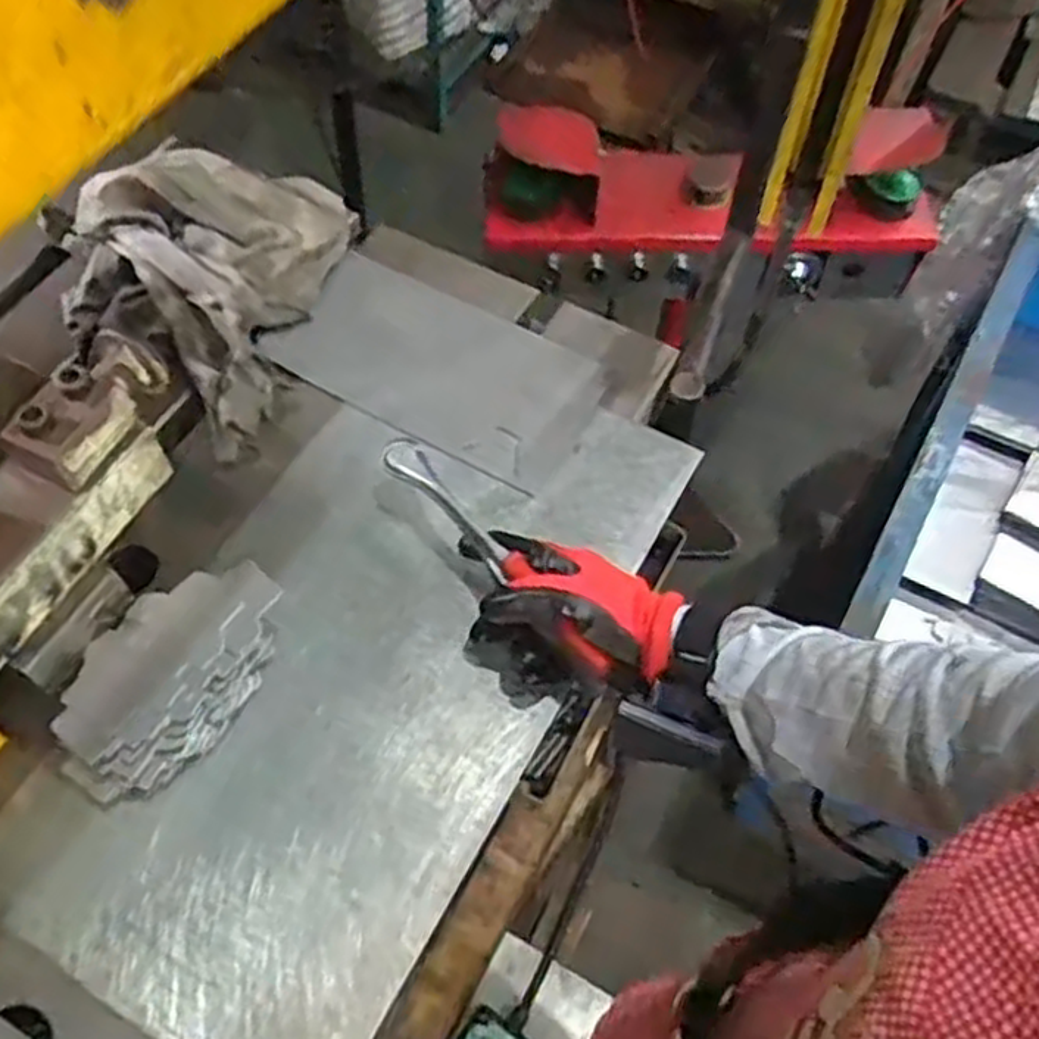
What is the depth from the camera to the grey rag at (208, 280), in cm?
74.2
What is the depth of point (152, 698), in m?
0.566
